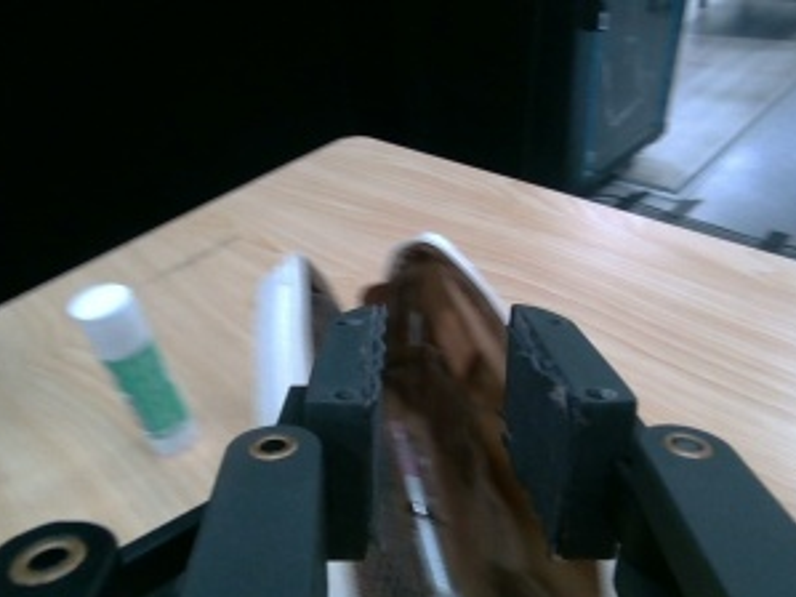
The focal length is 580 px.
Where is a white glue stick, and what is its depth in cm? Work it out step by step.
Location: (102, 307)
Opposite edges: (114, 381), (157, 354)
Span in pixels = √((157 − 114)² + (381 − 354)²) = 51 px
Real span ≈ 2.3 cm
Distance = focal length × real span / span in pixels = 580 × 2.3 / 51 = 26.2 cm
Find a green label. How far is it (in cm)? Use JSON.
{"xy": [139, 371], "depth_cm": 27.1}
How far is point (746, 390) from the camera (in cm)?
29.6
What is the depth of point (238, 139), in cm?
116.9
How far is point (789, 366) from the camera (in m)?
0.306
